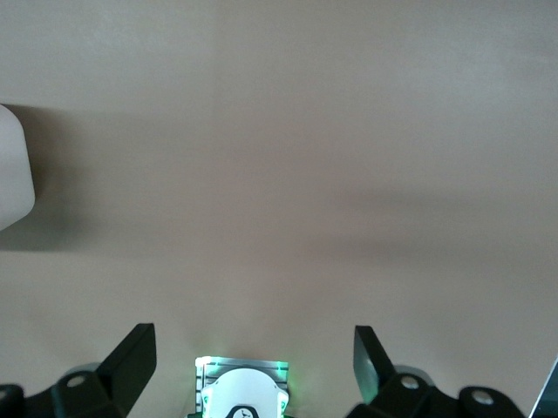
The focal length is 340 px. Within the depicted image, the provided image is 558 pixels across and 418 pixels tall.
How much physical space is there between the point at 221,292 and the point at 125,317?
0.20 m

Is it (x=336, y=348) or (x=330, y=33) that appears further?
(x=336, y=348)

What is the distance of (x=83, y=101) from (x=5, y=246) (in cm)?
31.9

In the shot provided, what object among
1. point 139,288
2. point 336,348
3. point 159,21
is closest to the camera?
point 159,21

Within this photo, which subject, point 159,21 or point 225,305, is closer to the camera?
point 159,21

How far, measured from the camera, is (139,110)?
21.59 inches

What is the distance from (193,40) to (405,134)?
0.37m

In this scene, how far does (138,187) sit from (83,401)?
1.765ft

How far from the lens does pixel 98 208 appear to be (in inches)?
23.67

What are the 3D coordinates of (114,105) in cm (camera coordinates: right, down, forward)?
(-27.1, -17.0, 54.5)

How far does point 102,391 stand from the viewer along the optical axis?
0.351 ft

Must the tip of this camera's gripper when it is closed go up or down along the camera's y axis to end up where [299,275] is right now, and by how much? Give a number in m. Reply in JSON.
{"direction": "down", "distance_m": 0.066}

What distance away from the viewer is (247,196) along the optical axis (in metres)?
0.60

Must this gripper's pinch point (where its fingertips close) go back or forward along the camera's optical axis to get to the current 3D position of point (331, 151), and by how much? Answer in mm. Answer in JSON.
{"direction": "forward", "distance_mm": 410}

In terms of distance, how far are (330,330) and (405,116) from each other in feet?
1.44

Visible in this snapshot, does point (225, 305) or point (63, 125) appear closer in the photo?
point (63, 125)

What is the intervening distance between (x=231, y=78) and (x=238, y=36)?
0.207ft

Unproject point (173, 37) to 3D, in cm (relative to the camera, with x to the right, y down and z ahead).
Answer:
(-16.5, -26.7, 51.5)

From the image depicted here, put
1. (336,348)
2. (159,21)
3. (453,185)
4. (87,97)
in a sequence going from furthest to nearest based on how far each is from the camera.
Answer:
(336,348) → (453,185) → (87,97) → (159,21)

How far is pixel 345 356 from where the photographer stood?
713 millimetres

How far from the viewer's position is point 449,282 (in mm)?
659

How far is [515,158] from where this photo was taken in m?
0.58

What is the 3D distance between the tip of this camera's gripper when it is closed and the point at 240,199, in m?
0.45

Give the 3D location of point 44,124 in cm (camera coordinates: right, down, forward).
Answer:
(-39.3, -14.2, 55.3)

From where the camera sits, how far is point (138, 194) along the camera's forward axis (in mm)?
594

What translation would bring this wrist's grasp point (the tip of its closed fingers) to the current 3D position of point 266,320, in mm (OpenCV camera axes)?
(-19, 164, 518)

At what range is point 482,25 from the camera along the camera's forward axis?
515 millimetres
